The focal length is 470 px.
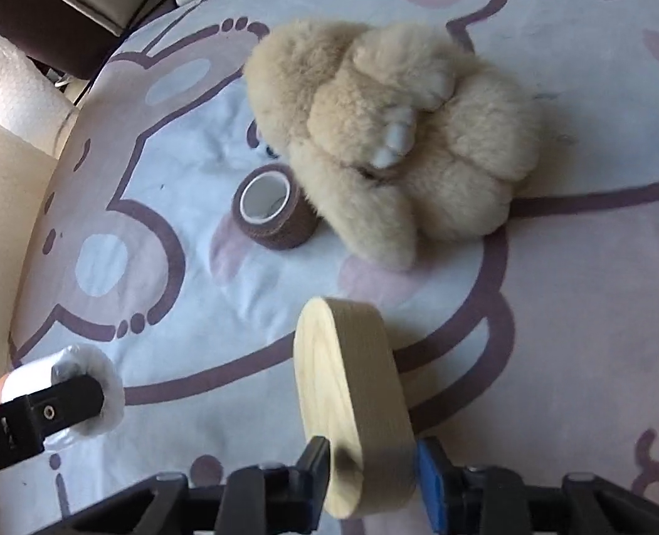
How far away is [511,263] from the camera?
0.667 feet

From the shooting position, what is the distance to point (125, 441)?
24.4cm

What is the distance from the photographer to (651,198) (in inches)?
7.50

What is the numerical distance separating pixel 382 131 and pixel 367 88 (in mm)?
21

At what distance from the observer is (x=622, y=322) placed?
17.5cm

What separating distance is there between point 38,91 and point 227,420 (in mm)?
405

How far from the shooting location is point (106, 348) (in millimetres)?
276

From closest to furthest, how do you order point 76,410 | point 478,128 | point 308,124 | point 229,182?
point 76,410, point 478,128, point 308,124, point 229,182

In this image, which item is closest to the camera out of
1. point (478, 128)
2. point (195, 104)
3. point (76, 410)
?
point (76, 410)

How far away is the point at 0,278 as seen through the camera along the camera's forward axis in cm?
36.1

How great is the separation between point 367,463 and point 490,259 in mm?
125

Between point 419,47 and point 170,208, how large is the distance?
0.187 m

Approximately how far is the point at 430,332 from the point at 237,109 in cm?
20.9

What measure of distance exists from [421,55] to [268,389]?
170mm

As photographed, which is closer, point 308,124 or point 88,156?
point 308,124

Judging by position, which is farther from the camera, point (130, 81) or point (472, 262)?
point (130, 81)

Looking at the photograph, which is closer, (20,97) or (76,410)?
(76,410)

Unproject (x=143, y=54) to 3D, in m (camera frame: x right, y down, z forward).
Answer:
(-0.185, -0.213, 0.401)

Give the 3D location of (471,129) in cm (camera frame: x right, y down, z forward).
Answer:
(5.7, -5.8, 18.2)

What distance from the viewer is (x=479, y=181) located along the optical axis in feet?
0.614

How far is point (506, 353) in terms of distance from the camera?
0.618 feet

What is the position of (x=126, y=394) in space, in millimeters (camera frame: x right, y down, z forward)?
(-124, 72, 256)

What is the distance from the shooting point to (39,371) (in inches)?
6.95
